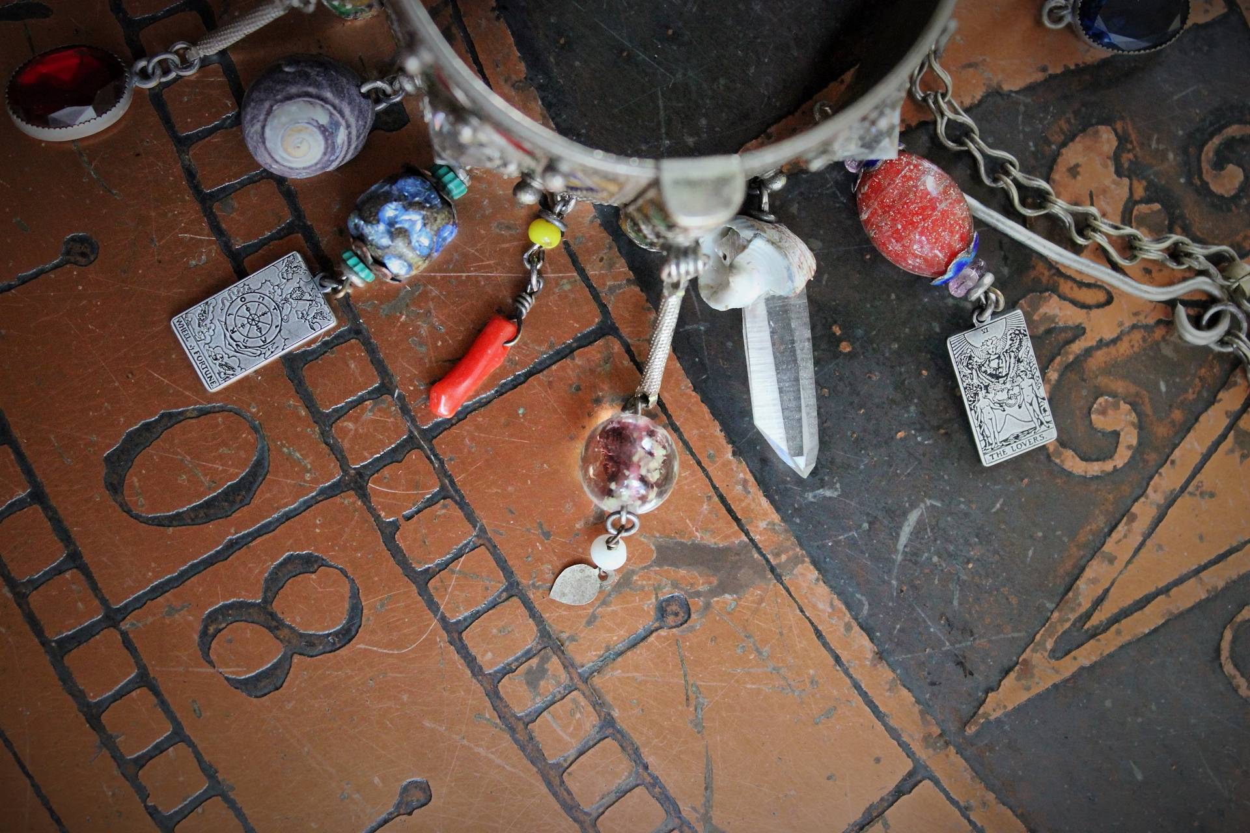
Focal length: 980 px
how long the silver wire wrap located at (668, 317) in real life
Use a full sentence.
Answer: Physically, the silver wire wrap located at (668, 317) is about 0.9 inches in length.
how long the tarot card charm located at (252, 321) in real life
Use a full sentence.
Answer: Physically, the tarot card charm located at (252, 321) is about 0.8 inches in length.
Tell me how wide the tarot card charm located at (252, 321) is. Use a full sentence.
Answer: In reality, the tarot card charm located at (252, 321) is 0.5 inches wide.
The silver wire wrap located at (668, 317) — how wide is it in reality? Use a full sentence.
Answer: Measured across, the silver wire wrap located at (668, 317) comes to 0.1 inches.
